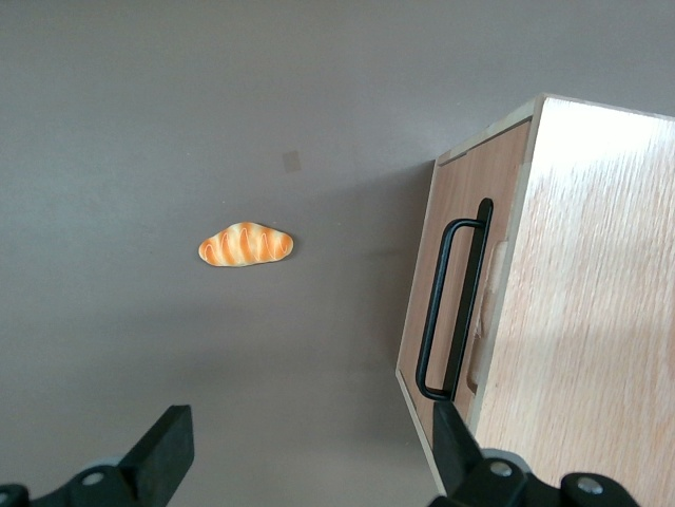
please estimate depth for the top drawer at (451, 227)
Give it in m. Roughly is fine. 0.36
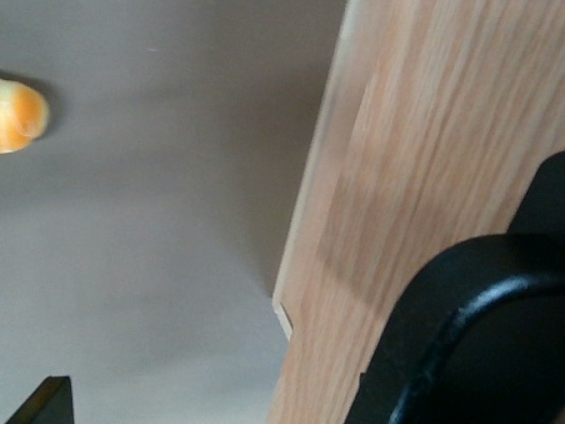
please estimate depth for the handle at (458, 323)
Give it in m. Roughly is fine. 0.09
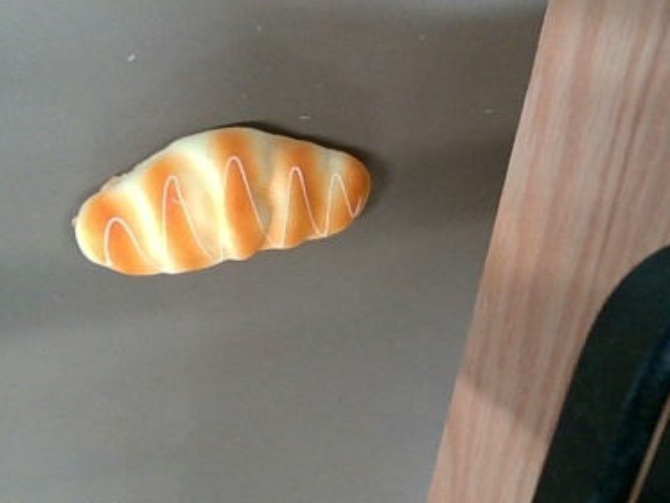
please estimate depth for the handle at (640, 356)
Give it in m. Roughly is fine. 0.10
